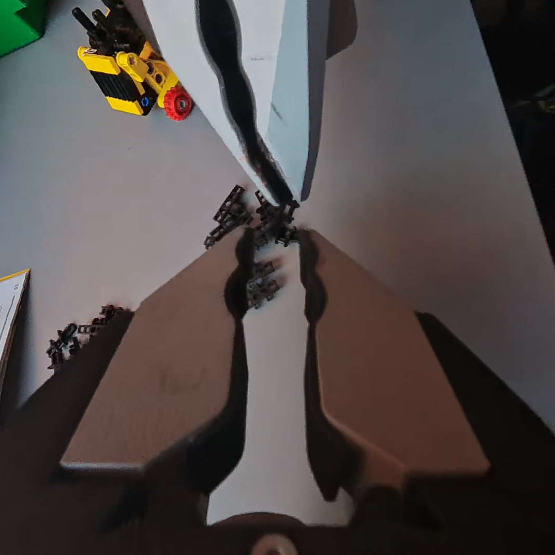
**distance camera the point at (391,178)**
Around 180 mm.

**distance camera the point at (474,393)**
Around 76 mm.

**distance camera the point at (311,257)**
Around 116 mm.

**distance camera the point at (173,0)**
Around 129 mm.

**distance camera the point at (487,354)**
Around 148 mm.

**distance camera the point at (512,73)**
Around 420 mm.

